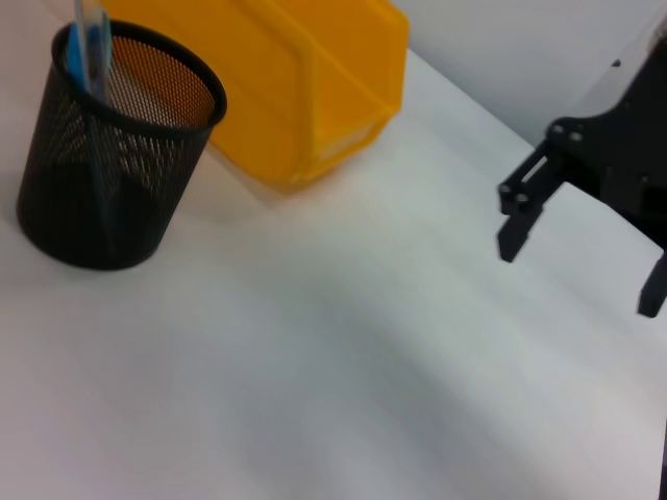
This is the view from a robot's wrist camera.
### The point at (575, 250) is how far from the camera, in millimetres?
632 mm

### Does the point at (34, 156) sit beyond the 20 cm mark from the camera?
yes

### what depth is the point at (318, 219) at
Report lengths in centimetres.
46.7 cm

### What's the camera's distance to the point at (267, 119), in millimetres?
421 mm

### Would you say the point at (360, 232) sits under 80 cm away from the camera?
yes

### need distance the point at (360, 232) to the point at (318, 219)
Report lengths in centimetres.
3.5 cm

